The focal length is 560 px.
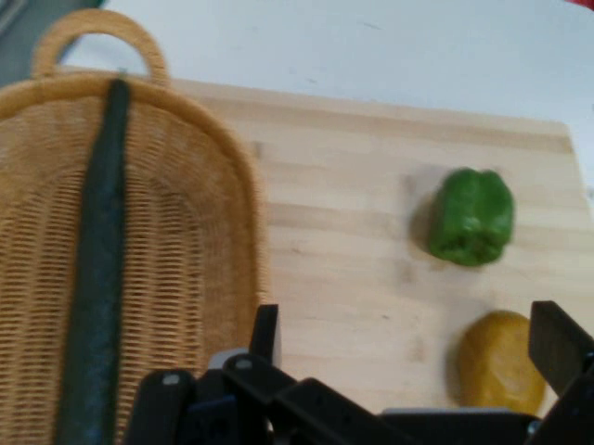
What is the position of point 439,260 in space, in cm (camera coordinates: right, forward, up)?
(13.3, 52.5, -3.6)

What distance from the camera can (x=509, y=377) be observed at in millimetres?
423

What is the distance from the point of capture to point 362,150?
578 mm

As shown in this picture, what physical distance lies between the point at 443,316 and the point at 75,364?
301 mm

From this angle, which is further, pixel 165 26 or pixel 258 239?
pixel 165 26

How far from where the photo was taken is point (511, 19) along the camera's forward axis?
0.73 meters

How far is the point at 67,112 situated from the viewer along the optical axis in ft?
1.54

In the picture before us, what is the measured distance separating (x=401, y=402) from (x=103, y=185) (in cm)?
28.8

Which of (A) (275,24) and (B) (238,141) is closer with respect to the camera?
(B) (238,141)

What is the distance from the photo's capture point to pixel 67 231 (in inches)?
18.27

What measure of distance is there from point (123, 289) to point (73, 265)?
0.05 metres

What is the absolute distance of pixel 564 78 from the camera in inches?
26.90

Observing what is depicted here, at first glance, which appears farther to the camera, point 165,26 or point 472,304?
point 165,26

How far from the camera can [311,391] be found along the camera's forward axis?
111mm

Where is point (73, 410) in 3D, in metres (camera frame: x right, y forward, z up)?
(-0.144, 0.366, -0.122)

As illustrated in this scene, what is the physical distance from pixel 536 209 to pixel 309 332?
0.28m

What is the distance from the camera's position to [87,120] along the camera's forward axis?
1.570 ft

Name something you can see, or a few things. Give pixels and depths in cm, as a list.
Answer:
- pepper (471, 215): 47.7 cm
- cucumber (97, 269): 40.5 cm
- potato (497, 362): 42.8 cm
- board (352, 269): 50.7 cm
